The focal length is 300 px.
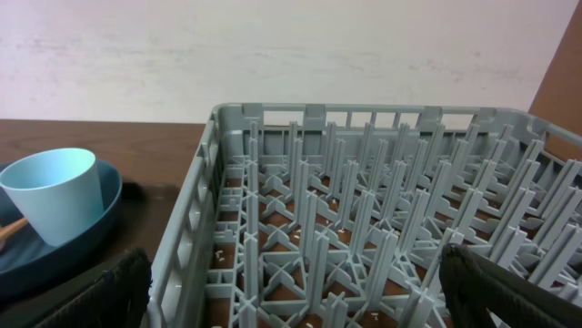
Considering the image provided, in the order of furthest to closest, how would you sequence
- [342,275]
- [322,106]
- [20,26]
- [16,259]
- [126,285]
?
[20,26], [322,106], [16,259], [342,275], [126,285]

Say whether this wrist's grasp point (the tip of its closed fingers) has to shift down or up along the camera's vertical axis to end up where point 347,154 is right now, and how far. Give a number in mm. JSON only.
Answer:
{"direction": "up", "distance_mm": 47}

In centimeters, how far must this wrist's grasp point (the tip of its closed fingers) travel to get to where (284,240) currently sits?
22.5

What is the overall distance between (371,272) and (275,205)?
0.514 ft

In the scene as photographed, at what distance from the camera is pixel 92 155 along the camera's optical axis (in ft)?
0.992

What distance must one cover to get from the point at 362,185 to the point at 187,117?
0.383 meters

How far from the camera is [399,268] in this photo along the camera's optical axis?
0.288 meters

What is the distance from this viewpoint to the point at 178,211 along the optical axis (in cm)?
22.0

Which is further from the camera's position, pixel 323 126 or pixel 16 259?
pixel 323 126

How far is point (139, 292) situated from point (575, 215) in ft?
1.444

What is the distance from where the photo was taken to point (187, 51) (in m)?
0.547

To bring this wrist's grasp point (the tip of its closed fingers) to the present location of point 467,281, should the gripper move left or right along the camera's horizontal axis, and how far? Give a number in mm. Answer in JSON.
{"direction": "right", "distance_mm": 50}

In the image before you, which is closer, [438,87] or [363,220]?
[363,220]

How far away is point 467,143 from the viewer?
413 millimetres

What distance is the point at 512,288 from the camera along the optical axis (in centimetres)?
6.6

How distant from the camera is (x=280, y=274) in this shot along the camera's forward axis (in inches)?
10.72

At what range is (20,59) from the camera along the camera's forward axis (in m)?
0.540

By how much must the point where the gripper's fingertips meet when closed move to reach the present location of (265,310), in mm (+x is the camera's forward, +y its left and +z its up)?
(155, 19, -90)

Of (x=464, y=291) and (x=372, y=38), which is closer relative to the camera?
(x=464, y=291)

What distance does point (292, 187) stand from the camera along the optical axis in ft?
1.286

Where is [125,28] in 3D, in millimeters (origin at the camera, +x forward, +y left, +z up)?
(524, 292, 240)

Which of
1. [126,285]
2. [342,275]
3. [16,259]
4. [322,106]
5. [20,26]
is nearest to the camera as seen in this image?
[126,285]

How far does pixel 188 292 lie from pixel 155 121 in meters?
0.477

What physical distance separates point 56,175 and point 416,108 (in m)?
0.472

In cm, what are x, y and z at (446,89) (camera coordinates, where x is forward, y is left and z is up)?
(60.4, -32.7, 15.0)

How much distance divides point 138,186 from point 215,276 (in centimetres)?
21.1

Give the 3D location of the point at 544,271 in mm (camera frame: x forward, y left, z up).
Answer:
(277, -242, -103)
